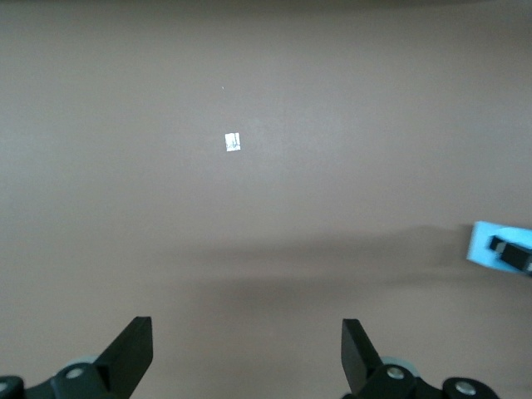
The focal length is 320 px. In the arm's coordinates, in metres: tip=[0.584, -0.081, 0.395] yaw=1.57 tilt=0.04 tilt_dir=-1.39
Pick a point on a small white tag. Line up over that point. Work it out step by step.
Small white tag: at (233, 142)
Spot straight below the gripper: (271, 217)
Offset right in the picture ≈ -0.062 m
Offset up in the picture ≈ 0.129 m
Picture right, in the arm's axes = (cos(yaw), sin(yaw)) = (cos(1.57), sin(1.57)) = (0.001, 1.000)
Picture up, in the arm's axes = (-sin(yaw), cos(yaw)) = (-1.000, 0.001)
Move = offset right × picture right + offset up × picture up = -0.062 × (0.001, 1.000) + 0.129 × (-1.000, 0.001) = (-0.129, -0.062) m
Goal = tip + move = (0.584, -0.081) + (-0.129, -0.062) = (0.455, -0.143) m
Distance to move = √((-0.129)² + (-0.062)²) = 0.143 m
Lined up to begin with (within 0.02 m)? 0.143 ≥ 0.02, so no
